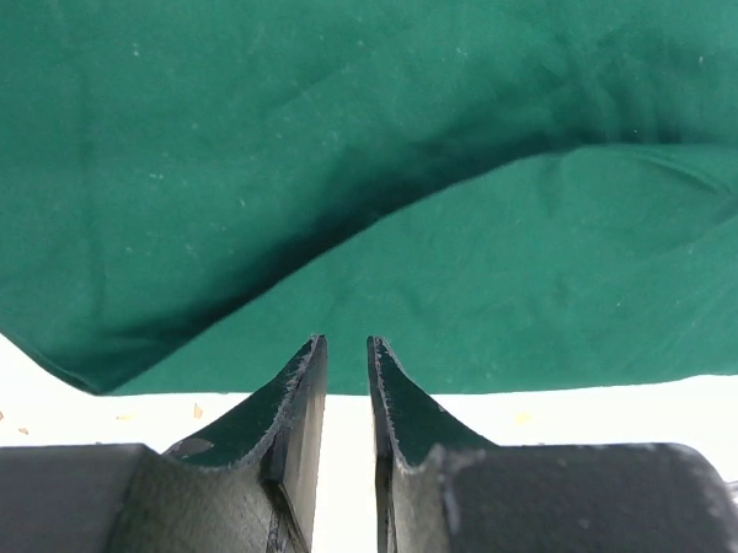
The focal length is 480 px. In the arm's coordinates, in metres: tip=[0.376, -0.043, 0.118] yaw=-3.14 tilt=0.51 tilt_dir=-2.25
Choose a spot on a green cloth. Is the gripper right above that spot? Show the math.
Green cloth: pixel (198, 128)
Spot straight below the gripper: (286, 225)
Offset right in the picture ≈ -0.035 m
Offset up in the picture ≈ 0.049 m
Picture right, in the arm's axes = (cos(yaw), sin(yaw)) = (cos(-3.14), sin(-3.14)) = (-1.000, -0.002)
Picture up, in the arm's axes = (-sin(yaw), cos(yaw)) = (0.002, -1.000)
Move = offset right × picture right + offset up × picture up = -0.035 × (-1.000, -0.002) + 0.049 × (0.002, -1.000) = (0.035, -0.049) m
Goal = tip + move = (0.376, -0.043) + (0.035, -0.049) = (0.411, -0.092) m
Length of the move = √(0.035² + (-0.049)²) = 0.060 m
Lined up (within 0.02 m)? 0.060 ≥ 0.02, so no
